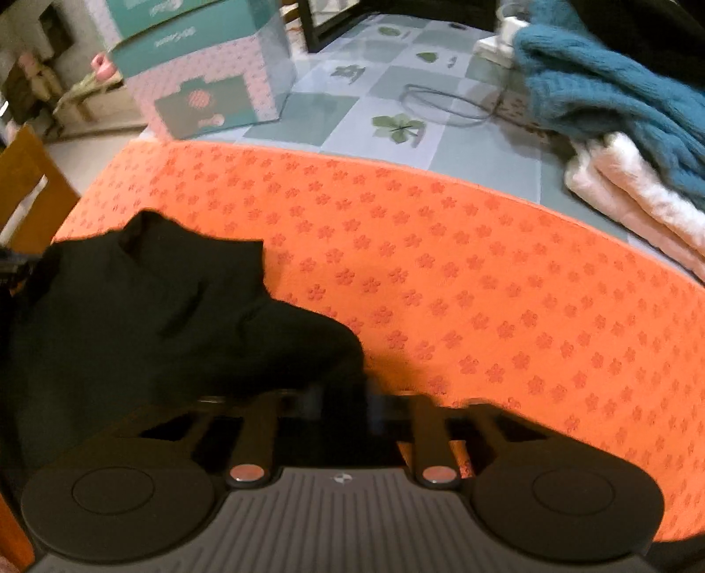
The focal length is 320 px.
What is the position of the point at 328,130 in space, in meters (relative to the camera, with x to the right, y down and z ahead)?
(-0.015, -0.164, 0.293)

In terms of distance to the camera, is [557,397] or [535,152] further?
[535,152]

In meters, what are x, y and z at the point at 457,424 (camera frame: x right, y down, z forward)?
(0.030, 0.034, 0.080)

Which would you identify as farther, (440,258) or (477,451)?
(440,258)

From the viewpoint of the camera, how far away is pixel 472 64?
0.351 meters

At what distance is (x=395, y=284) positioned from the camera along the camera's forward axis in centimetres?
20.8

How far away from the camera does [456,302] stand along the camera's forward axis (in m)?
0.198

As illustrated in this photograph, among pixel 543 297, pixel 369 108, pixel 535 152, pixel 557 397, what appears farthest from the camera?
pixel 369 108

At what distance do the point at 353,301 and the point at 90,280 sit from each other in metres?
0.229

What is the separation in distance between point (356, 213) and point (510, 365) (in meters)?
0.151

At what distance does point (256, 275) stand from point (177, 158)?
0.209 meters

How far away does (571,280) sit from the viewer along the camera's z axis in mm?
194

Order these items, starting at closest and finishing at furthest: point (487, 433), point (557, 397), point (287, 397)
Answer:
point (487, 433) < point (287, 397) < point (557, 397)

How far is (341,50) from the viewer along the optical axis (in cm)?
39.6

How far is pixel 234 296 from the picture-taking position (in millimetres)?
204

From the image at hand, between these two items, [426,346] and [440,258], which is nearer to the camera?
[426,346]

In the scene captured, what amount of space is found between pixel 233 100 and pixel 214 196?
0.383 feet

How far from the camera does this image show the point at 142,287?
21.6 centimetres

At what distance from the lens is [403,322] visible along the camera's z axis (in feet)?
0.643

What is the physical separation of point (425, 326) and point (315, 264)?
0.275ft

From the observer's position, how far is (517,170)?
0.813 ft

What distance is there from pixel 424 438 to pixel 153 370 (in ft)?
0.608

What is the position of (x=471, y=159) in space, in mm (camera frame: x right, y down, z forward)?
(113, -122, 258)
